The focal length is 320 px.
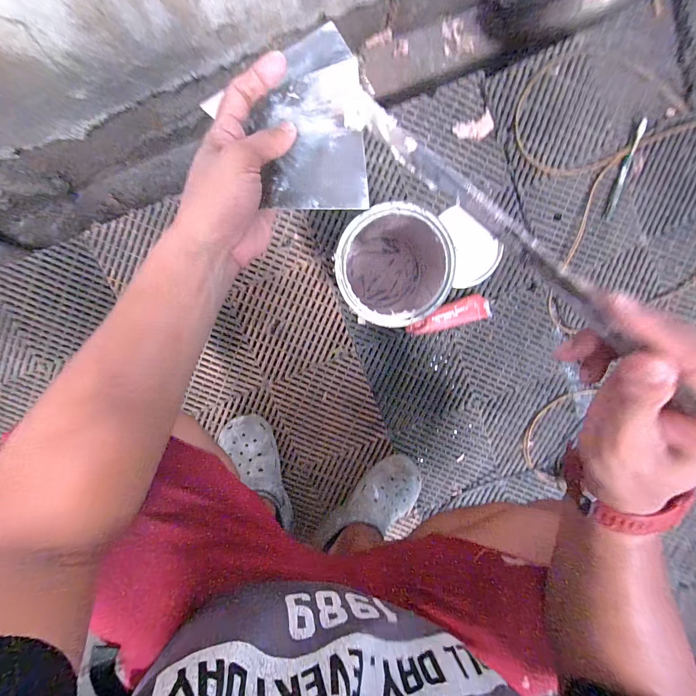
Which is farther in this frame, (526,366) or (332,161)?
(526,366)

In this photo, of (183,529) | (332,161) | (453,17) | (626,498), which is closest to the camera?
(626,498)

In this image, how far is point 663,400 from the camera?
0.549ft

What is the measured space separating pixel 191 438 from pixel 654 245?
2.996 ft

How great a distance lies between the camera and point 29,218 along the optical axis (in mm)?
774

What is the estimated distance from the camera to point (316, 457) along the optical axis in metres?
0.689

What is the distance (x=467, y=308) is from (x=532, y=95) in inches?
15.61

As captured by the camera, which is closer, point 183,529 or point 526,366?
point 183,529

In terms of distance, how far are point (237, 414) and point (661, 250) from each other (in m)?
0.929

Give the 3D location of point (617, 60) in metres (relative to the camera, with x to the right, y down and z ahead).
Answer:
(0.486, -0.518, 0.570)

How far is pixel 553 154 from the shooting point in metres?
0.597

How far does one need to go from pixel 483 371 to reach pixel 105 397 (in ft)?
2.118

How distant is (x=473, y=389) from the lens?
676 mm

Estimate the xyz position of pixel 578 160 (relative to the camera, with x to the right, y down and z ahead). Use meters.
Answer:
(0.437, -0.356, 0.599)

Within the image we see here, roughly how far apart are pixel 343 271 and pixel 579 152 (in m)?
0.542

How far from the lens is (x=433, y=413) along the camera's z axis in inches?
26.84

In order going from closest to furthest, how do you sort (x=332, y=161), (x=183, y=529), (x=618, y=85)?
(x=332, y=161) < (x=183, y=529) < (x=618, y=85)

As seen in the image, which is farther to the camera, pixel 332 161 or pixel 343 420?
pixel 343 420

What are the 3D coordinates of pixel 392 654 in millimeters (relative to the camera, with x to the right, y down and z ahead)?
(36, 245, 253)

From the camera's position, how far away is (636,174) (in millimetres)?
603

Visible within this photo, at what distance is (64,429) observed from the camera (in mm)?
198

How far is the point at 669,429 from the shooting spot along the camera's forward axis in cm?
17.3

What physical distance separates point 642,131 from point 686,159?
11.9cm
